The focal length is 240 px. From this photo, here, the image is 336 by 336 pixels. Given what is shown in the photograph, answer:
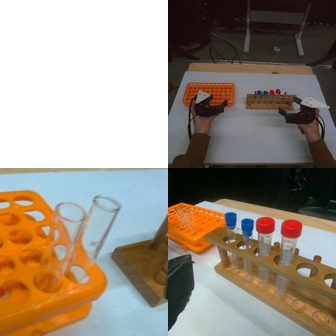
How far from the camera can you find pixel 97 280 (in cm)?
16.3

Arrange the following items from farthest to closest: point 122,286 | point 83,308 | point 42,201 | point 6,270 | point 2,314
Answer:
1. point 122,286
2. point 42,201
3. point 83,308
4. point 6,270
5. point 2,314

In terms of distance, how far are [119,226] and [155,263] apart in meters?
0.078

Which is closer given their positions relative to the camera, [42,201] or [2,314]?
[2,314]

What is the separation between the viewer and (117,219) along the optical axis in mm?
320

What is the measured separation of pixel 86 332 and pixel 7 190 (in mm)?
206

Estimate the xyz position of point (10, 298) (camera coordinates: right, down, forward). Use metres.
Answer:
(-0.043, 0.027, 0.135)

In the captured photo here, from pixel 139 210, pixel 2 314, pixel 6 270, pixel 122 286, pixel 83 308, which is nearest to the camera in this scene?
pixel 2 314

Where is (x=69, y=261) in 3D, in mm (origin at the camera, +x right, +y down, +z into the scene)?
(-9, 5, 138)

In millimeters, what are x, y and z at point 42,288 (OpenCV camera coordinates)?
(-26, 23, 145)

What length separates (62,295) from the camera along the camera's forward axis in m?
0.146

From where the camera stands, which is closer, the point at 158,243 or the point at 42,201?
the point at 42,201

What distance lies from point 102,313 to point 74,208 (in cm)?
11.5

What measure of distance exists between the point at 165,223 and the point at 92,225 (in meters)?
0.141

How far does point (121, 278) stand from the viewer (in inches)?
9.55

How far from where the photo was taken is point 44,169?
411 millimetres

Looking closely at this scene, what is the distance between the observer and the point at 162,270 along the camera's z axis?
8.88 inches

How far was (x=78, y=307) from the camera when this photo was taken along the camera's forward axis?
0.173 metres

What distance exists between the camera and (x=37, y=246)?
6.68 inches

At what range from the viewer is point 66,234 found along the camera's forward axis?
0.119m

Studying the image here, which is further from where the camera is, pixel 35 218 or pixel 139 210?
pixel 139 210

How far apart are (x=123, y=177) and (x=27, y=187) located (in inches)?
7.44
